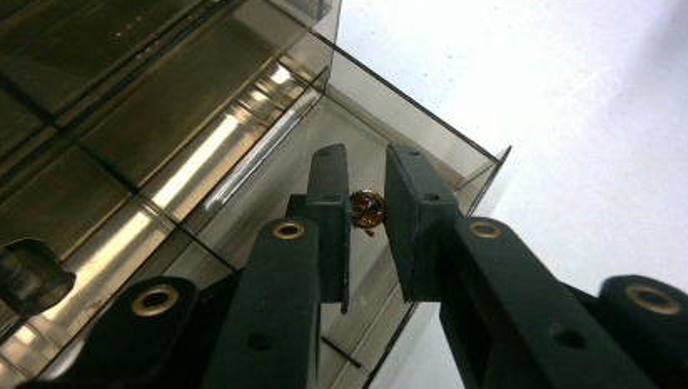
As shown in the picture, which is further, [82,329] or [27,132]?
[82,329]

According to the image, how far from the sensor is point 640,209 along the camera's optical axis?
150 mm

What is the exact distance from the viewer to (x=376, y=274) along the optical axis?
0.127 meters

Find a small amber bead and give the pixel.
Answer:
[368, 209]

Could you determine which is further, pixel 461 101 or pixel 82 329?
pixel 461 101

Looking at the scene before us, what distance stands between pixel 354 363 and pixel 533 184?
0.099m

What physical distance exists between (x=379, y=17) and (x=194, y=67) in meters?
0.115

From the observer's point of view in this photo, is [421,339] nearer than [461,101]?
Yes

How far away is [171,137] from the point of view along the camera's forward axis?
0.086 meters

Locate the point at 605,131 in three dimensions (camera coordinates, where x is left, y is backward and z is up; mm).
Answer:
(-116, -161, 28)

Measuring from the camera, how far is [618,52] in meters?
0.176

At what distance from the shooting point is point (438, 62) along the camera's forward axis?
0.162 meters

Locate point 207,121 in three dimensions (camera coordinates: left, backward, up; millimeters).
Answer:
(36, -96, 20)

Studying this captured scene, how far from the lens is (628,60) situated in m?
0.176

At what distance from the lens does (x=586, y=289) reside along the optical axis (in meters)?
0.136

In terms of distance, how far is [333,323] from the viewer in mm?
120

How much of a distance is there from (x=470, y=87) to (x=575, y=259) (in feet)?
0.269

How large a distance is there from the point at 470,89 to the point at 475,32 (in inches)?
1.28
